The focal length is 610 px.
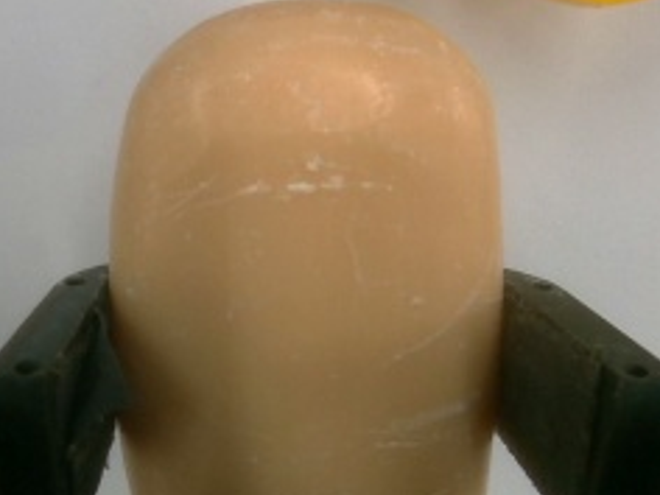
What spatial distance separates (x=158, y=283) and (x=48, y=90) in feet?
0.35

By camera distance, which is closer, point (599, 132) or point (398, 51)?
point (398, 51)

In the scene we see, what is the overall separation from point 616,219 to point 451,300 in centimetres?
14.6

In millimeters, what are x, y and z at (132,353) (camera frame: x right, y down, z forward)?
(-29, 15, 85)

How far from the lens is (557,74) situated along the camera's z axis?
0.20m

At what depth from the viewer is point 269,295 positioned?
7.8cm

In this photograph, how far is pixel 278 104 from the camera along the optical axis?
0.254ft

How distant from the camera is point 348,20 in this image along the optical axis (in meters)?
0.08

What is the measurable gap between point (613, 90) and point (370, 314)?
6.19 inches

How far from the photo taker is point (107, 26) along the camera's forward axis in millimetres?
161

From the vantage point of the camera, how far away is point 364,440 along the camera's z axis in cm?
8.3

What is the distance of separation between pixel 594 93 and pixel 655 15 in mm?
29

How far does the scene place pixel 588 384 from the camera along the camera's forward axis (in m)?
0.08

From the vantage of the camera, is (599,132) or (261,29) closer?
(261,29)

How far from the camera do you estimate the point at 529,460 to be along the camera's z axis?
0.294ft

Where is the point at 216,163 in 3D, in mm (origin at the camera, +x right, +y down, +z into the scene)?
(-15, -11, 78)

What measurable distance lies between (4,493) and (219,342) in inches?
1.24

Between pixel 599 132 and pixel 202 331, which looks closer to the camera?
pixel 202 331

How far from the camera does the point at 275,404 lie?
0.08 m

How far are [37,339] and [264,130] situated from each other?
0.04 m

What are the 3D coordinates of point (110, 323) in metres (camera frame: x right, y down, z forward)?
(-0.033, 0.011, 0.088)
